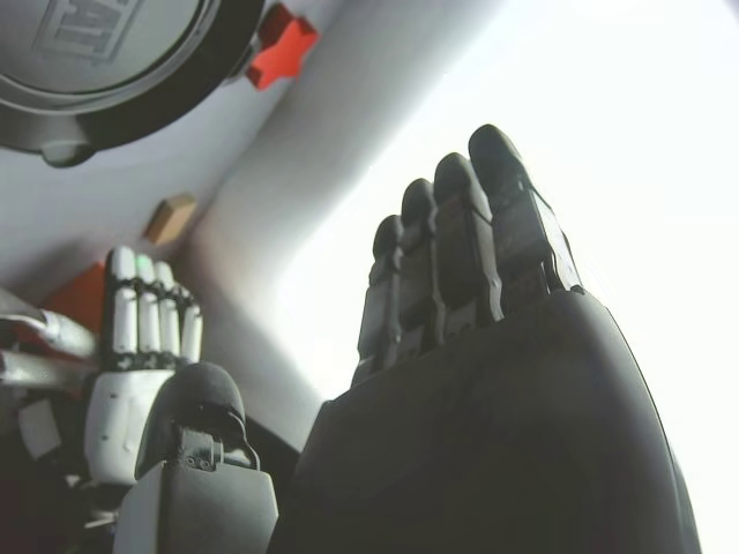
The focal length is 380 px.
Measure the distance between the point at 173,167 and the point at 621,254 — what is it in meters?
0.410

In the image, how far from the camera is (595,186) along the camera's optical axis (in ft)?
1.084

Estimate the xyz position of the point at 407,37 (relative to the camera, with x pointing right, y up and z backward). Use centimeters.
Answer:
(1.0, 21.5, -31.6)

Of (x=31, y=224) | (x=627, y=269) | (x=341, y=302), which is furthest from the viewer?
(x=341, y=302)

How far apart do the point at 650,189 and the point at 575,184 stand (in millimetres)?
60

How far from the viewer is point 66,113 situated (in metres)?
0.194

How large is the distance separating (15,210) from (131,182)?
8.2cm

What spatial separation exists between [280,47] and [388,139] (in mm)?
121

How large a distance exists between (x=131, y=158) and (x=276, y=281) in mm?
219

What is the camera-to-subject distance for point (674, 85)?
283 mm

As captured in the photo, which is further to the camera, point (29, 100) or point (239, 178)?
point (239, 178)

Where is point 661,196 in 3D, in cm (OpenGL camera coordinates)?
(22.4, 8.3, -31.9)

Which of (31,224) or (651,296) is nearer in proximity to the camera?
(31,224)

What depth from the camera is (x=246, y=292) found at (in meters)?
0.499

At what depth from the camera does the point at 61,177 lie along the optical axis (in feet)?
0.802

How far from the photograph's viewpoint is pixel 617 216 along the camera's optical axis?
336 mm

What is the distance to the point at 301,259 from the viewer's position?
45.2 centimetres

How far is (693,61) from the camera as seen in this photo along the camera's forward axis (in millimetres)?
273

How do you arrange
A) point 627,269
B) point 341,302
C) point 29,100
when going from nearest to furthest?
1. point 29,100
2. point 627,269
3. point 341,302

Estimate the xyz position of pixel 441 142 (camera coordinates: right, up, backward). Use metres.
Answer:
(0.042, 0.139, -0.348)

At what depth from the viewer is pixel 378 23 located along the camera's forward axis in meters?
0.317

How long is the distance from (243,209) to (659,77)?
413mm

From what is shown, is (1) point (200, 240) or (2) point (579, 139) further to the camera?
(1) point (200, 240)
